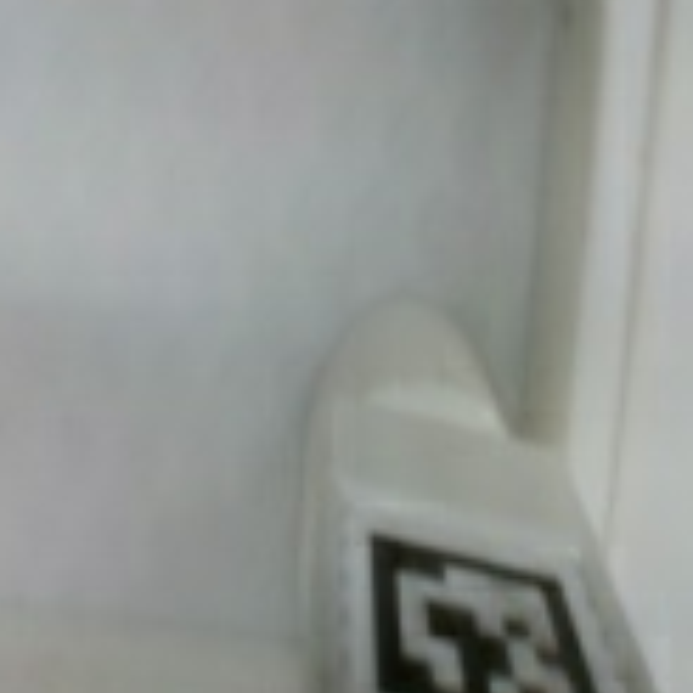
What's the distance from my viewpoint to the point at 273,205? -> 14.3 centimetres
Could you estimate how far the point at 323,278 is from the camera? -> 14.5 centimetres
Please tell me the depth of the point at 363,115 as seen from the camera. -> 14.1 centimetres
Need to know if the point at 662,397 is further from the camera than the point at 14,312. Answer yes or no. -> no
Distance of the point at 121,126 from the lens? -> 14.1 centimetres
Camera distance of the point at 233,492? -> 15.0 centimetres
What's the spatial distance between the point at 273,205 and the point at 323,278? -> 1.0 centimetres
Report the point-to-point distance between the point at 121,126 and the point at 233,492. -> 3.7 centimetres
